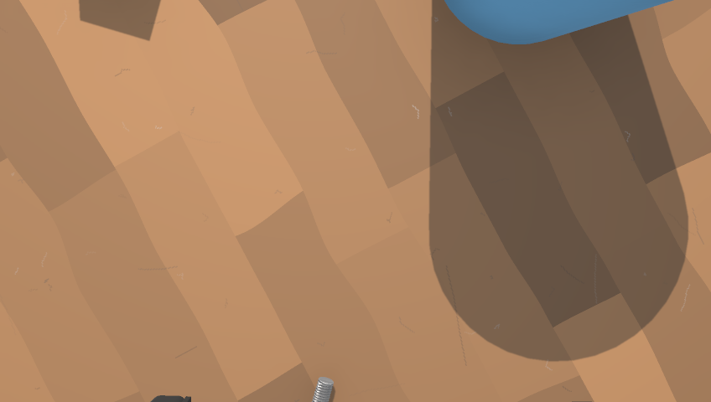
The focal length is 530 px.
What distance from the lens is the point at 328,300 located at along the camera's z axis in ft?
0.65

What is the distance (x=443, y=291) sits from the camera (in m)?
0.20

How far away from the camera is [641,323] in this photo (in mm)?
202

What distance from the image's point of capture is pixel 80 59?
7.57 inches

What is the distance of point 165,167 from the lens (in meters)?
0.20

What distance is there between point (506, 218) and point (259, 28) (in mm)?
114

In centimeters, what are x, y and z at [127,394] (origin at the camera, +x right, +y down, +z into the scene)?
(-8.4, 7.2, 19.7)

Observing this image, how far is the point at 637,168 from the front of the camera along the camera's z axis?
0.20m

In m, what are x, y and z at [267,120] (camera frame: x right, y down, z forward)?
(-0.032, -0.030, 0.195)

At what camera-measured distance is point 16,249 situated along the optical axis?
7.64 inches

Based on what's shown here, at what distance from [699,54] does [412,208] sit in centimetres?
12.1

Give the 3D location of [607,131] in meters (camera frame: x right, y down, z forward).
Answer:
(0.094, -0.026, 0.199)

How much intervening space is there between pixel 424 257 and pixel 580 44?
97mm

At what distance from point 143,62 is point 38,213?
6.7cm

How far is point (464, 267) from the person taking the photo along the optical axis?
199 mm

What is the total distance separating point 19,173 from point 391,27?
0.14 metres

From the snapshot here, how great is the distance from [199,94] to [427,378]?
0.441 ft

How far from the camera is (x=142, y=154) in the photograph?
0.19 metres
